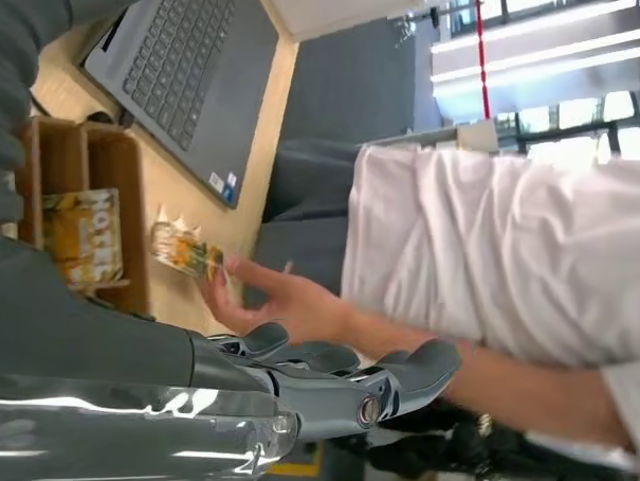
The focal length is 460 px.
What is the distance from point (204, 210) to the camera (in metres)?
0.548

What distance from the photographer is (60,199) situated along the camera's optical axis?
10.79 inches

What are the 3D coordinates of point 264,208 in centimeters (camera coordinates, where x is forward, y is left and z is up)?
(66.4, 7.8, 4.7)

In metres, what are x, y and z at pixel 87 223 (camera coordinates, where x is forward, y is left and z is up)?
(0.270, 0.134, 0.010)

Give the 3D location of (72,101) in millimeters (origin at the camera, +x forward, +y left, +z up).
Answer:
(405, 215, 121)

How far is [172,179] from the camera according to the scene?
503 mm

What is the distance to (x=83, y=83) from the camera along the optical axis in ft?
1.344

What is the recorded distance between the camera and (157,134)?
0.467 metres

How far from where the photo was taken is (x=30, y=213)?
0.256m

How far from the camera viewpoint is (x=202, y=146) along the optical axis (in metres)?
0.528

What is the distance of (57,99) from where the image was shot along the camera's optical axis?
393 millimetres

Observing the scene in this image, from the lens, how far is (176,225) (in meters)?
0.504

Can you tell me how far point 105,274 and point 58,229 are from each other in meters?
0.041
